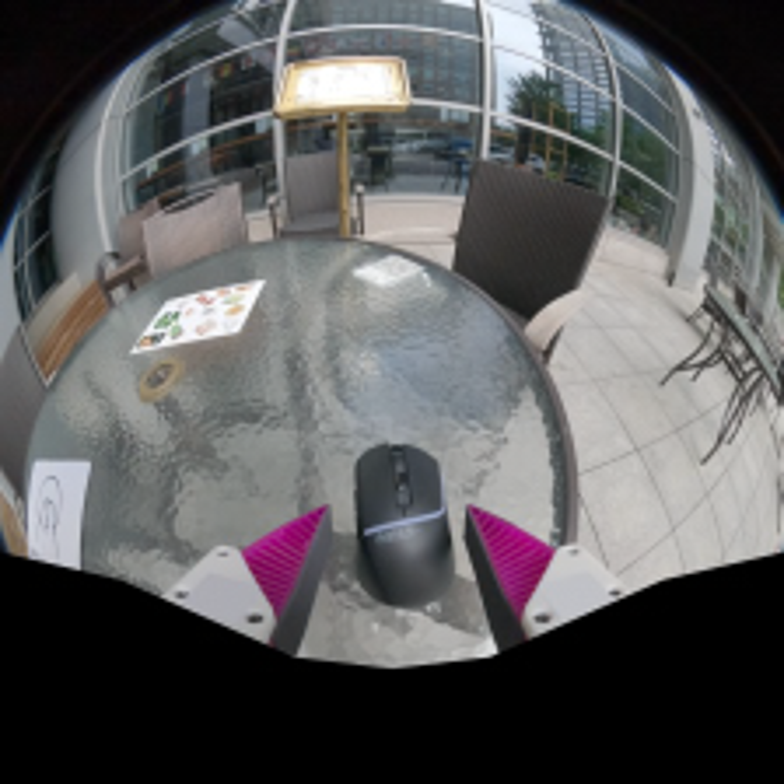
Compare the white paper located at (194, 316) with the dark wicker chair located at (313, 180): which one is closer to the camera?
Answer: the white paper
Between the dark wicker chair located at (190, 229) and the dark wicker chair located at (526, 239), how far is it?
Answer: approx. 1.324 m
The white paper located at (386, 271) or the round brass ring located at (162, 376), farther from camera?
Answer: the white paper
